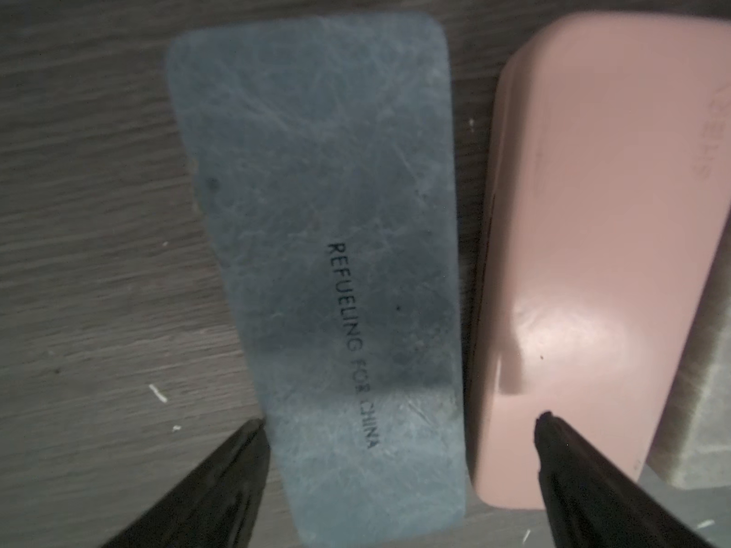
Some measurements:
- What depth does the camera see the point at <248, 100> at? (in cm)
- Somewhere near 7.2 cm.
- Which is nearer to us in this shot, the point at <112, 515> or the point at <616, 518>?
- The point at <616, 518>, by the look of it.
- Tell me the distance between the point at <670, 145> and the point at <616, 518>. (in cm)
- Just about 8.5 cm.
